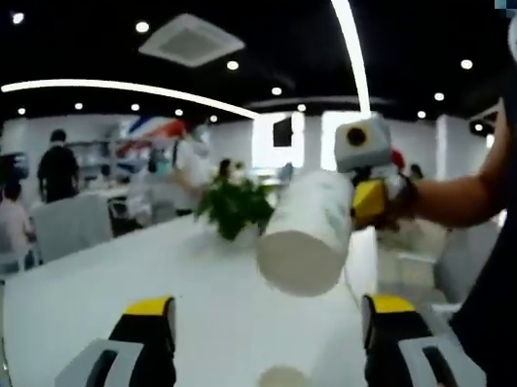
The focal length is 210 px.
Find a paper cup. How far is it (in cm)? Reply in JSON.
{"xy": [304, 242], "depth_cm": 10.8}
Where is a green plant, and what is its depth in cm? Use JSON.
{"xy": [233, 204], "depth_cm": 76.5}
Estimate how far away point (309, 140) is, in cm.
568.2
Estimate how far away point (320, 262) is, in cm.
10.8
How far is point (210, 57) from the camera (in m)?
2.051
